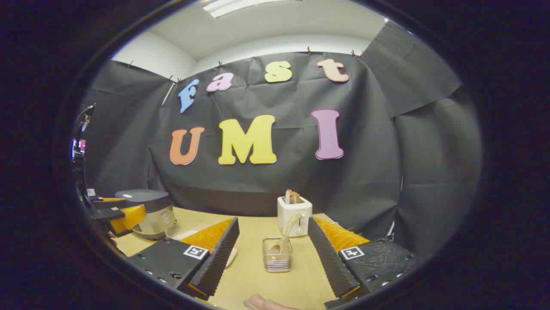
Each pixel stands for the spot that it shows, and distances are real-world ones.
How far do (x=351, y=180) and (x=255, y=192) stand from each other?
53.0 cm

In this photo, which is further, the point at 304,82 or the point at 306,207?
the point at 304,82

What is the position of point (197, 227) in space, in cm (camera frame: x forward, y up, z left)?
(56.3, -33.2, 37.4)

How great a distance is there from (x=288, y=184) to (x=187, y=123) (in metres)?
0.861

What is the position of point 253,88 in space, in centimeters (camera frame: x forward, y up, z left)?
(81.0, 59.9, 13.3)

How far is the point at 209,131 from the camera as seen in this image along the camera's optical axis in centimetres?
83.2

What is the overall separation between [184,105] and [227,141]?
62.3 centimetres

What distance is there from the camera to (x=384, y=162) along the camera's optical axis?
0.619 metres

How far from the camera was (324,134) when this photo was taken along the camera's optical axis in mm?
713

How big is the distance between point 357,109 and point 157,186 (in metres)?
1.586

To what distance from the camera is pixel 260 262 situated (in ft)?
1.082

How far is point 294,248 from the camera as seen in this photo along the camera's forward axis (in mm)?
412

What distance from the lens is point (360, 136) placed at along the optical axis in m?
0.664

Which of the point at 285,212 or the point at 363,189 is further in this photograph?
the point at 363,189

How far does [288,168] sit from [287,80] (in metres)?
0.662

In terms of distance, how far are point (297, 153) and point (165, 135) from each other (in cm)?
104.7

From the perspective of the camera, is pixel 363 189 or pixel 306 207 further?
pixel 363 189

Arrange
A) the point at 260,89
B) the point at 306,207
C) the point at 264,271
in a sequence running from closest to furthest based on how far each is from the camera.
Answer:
the point at 264,271 < the point at 306,207 < the point at 260,89

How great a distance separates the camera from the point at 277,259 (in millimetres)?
281

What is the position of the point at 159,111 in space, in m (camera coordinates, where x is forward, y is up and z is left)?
(0.917, 0.615, 1.091)

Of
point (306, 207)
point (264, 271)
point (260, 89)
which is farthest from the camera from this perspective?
point (260, 89)

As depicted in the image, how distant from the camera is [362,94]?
25.27 inches

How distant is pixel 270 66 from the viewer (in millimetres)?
792
